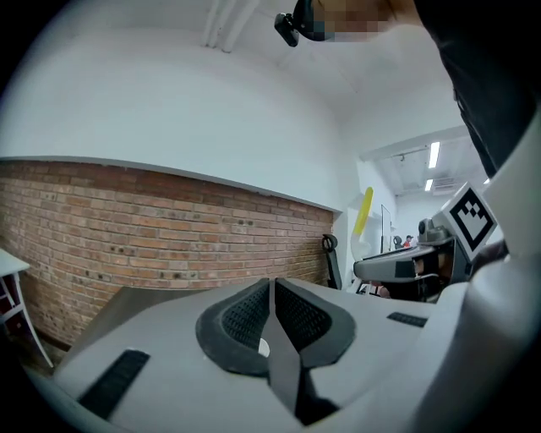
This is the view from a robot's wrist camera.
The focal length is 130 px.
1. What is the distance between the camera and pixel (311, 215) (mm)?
1253 mm.
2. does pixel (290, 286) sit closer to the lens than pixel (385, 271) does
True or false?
True.
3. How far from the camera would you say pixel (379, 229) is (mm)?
2051 mm.
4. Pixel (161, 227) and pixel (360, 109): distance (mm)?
2493 mm.
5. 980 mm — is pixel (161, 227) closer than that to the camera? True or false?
True.
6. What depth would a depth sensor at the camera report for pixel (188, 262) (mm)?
639 mm.
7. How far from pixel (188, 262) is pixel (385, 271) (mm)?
841 mm.
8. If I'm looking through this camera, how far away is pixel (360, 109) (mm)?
1268 mm.
